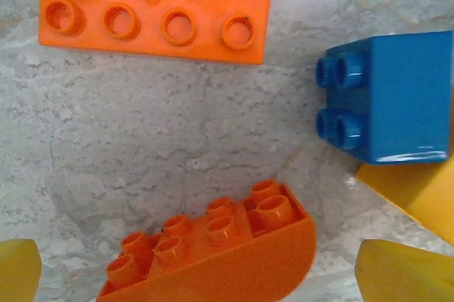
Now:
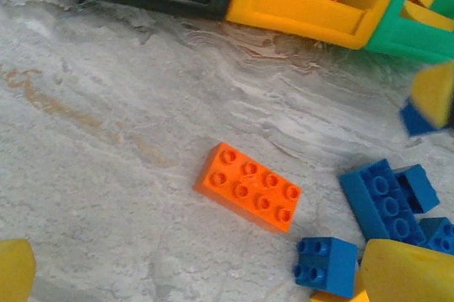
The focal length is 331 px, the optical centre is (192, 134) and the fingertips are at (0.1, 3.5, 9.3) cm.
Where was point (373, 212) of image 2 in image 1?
out of view
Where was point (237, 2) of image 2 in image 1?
out of view
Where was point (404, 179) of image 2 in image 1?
out of view
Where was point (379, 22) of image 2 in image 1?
out of view
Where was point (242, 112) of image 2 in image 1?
out of view
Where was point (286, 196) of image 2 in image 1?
out of view
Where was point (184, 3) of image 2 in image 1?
out of view
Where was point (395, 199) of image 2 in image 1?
out of view
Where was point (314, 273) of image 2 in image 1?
[340, 132]
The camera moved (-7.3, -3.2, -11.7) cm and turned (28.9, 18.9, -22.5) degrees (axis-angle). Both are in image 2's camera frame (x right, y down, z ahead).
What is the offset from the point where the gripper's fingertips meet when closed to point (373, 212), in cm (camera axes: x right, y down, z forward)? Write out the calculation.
Same point in image 1: out of view, so can't triangulate
Estimated depth ≈ 22.7 cm
Right of the camera = (x − centre x) × depth / focal length = (373 − 192) × 22.7 / 331 = 12.4 cm
Down from the camera = (y − centre y) × depth / focal length = (212 − 134) × 22.7 / 331 = 5.3 cm
From the fingertips = (right, down, depth) − fingertips = (12.4, 5.3, 22.7) − (0.1, 3.5, 9.3) = (12.3, 1.8, 13.4) cm
Between the fingers? no
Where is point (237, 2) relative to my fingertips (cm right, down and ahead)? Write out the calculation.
Same point in image 1: out of view, so can't triangulate
Estimated depth ≈ 21.9 cm
Right of the camera = (x − centre x) × depth / focal length = (237 − 192) × 21.9 / 331 = 3.0 cm
Down from the camera = (y − centre y) × depth / focal length = (2 − 134) × 21.9 / 331 = -8.7 cm
From the fingertips = (right, down, depth) − fingertips = (3.0, -8.7, 21.9) − (0.1, 3.5, 9.3) = (2.9, -12.2, 12.6) cm
Between the fingers? no
